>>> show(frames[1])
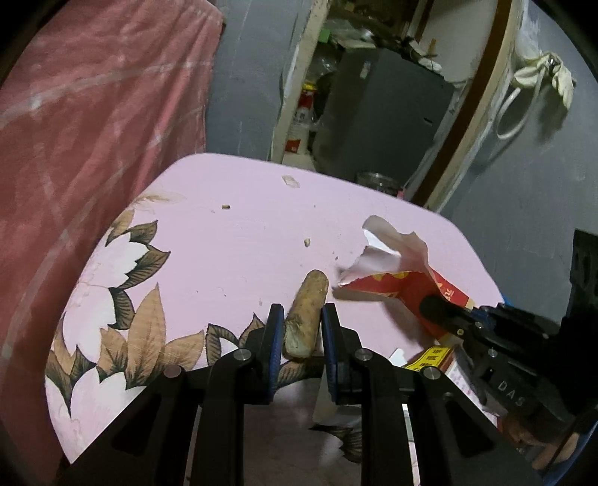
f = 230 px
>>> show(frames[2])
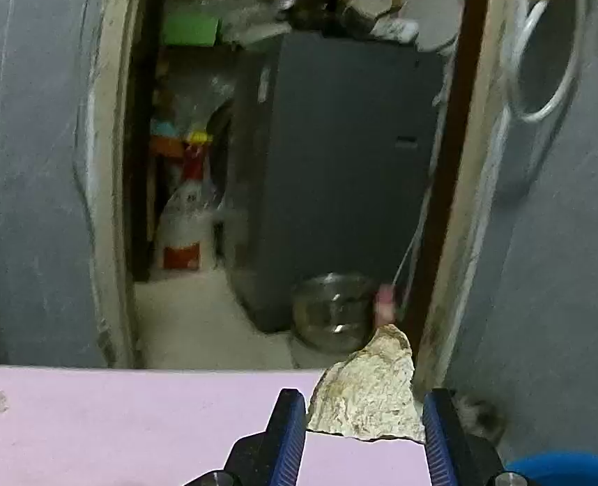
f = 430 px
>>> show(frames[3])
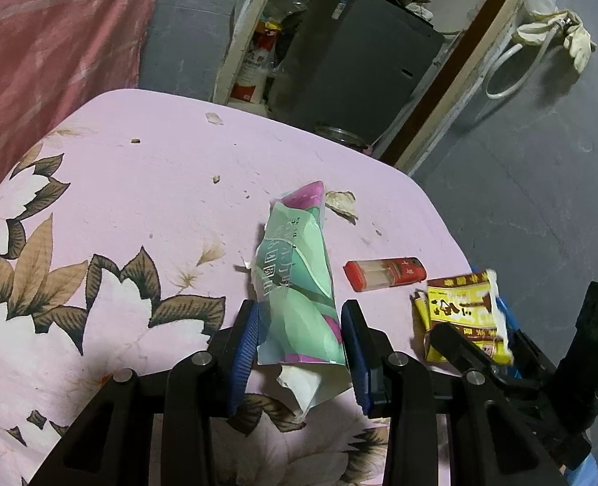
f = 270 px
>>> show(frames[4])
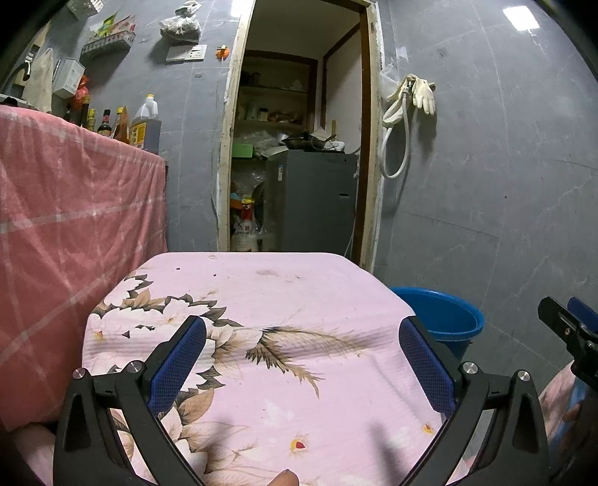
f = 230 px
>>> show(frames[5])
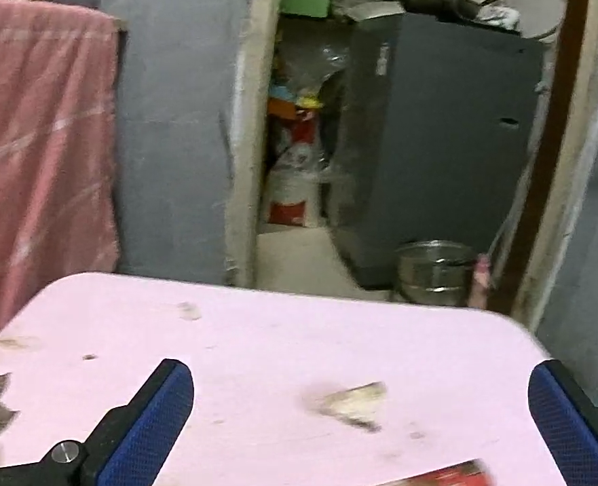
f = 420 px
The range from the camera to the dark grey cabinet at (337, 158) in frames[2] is 44.2 inches.
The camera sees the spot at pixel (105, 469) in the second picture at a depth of 8.1 inches.
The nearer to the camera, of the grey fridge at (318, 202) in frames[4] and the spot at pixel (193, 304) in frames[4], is the spot at pixel (193, 304) in frames[4].
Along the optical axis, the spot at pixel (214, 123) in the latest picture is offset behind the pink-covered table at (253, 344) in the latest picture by 15.6 inches.
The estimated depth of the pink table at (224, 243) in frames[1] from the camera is 6.6 inches.
